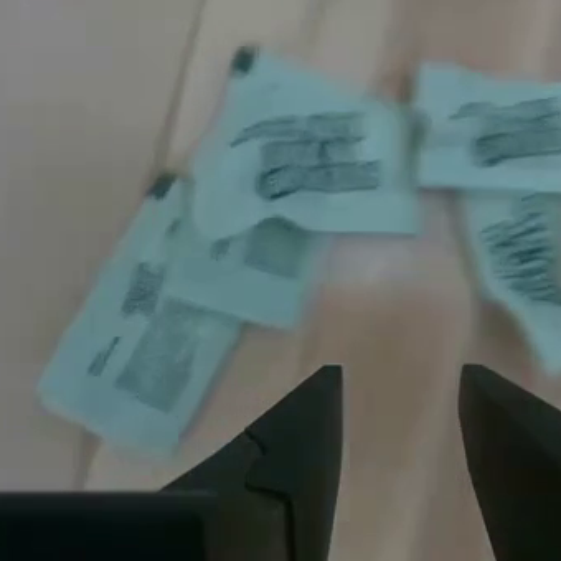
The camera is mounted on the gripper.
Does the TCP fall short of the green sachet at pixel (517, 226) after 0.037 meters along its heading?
yes
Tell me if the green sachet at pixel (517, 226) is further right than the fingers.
yes
